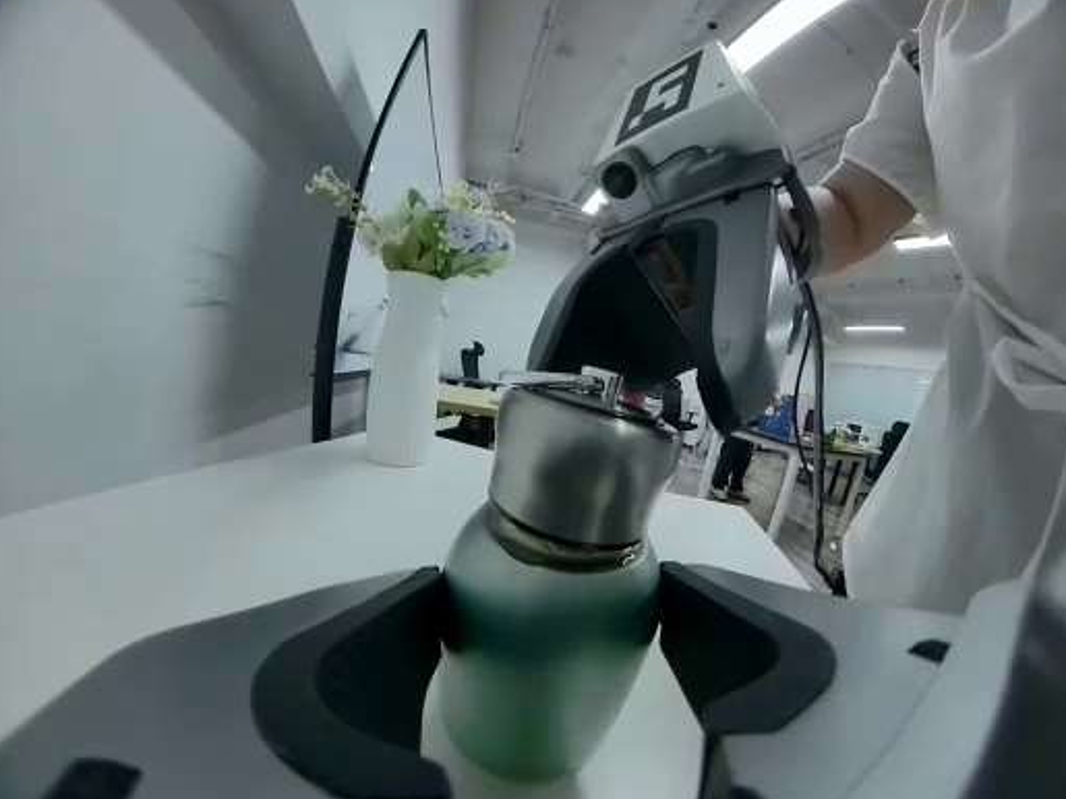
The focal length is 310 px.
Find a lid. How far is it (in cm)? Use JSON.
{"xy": [582, 466], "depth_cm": 8.1}
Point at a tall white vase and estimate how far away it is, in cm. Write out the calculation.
Location: (404, 375)
Edge pixels: (374, 366), (438, 371)
Size in the image = sqrt((438 - 374)^2 + (371 - 366)^2) = 64 px
True size: about 7.9 cm
Distance = focal length * true size / size in the image = 310 * 7.9 / 64 = 38.3 cm
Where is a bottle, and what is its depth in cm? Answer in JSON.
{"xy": [551, 570], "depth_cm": 8.4}
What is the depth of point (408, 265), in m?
0.334
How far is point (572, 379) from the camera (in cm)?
9.4
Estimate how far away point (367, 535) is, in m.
0.221
